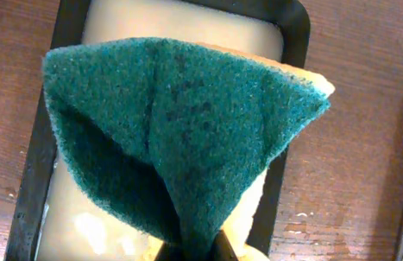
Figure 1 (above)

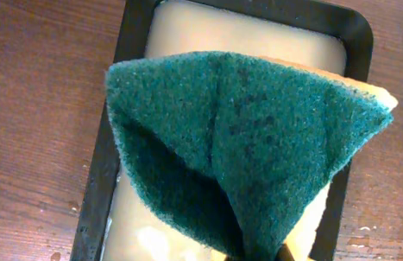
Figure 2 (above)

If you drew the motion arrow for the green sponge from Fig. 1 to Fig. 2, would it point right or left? Right.
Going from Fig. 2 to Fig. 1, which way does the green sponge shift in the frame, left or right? Left.
